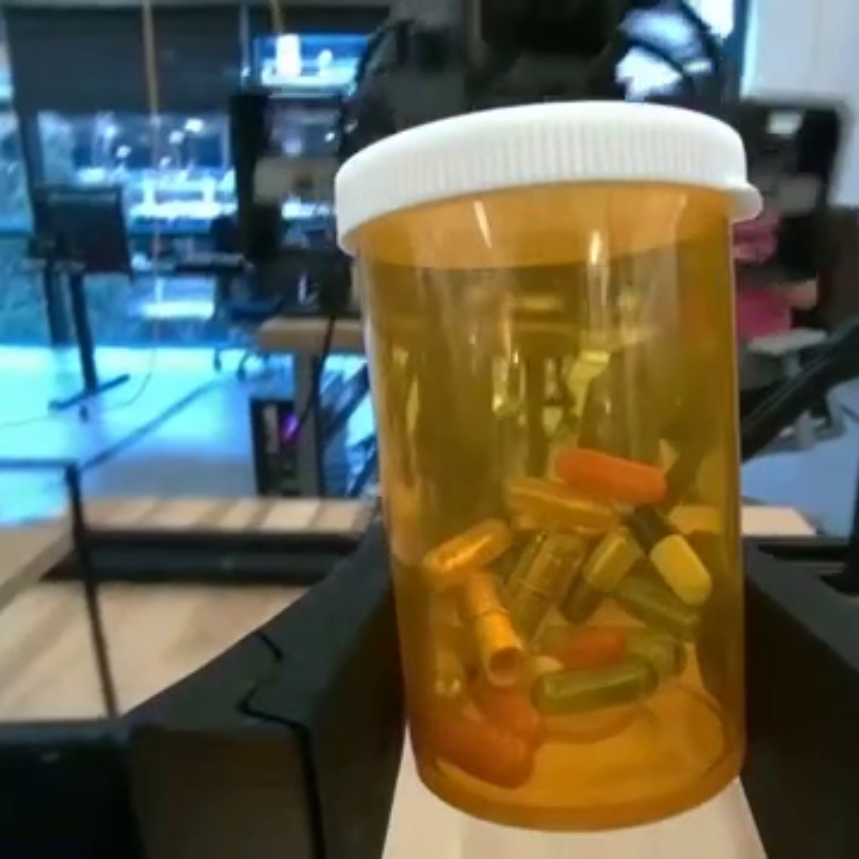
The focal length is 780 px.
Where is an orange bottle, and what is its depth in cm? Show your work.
Location: (549, 454)
Opposite edges: (381, 480), (739, 479)
Size in the image = √((739 − 381)² + (480 − 479)²) = 358 px
Physical size ≈ 3.9 cm
Distance from the camera = focal length × physical size / size in the image = 780 × 3.9 / 358 = 8.5 cm
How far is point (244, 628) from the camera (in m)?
0.577
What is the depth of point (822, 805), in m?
0.072
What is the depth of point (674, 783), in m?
0.080
